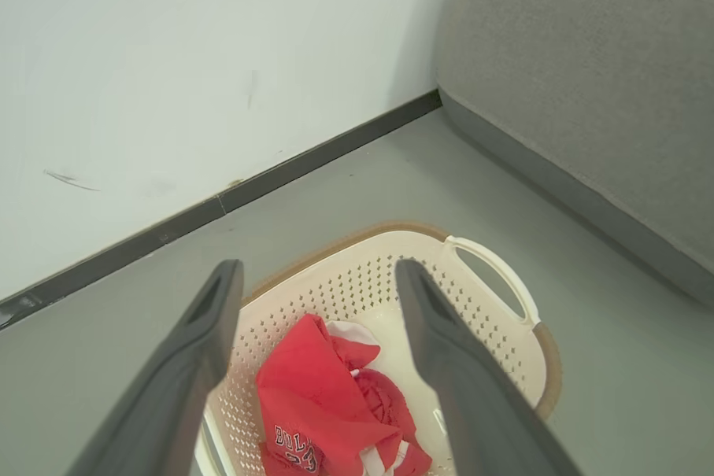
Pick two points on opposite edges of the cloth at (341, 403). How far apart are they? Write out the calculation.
Real span ≈ 14.1 cm
Opposite edges: (266, 437), (392, 382)
Apparent span = √((392 − 266)² + (437 − 382)²) = 137 px
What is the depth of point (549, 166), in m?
0.502
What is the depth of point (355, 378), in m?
0.405
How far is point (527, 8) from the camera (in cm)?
44.3
